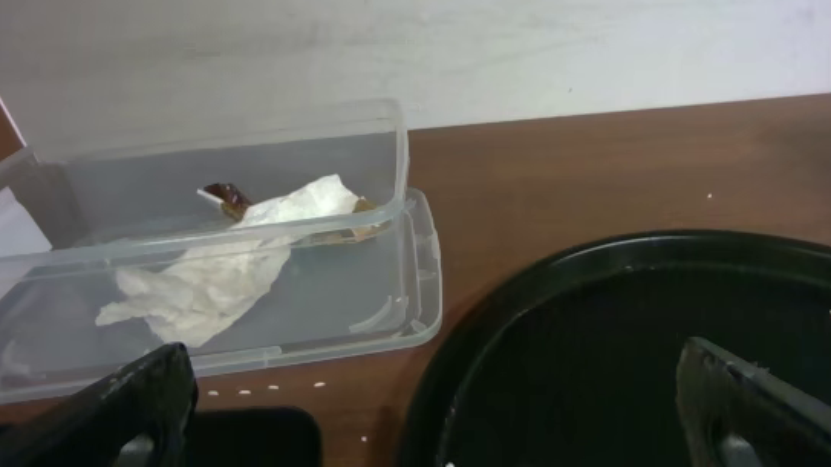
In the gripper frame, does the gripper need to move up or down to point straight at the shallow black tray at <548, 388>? down
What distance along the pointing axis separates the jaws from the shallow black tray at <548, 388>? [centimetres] 13.4
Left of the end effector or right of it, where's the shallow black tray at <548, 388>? right
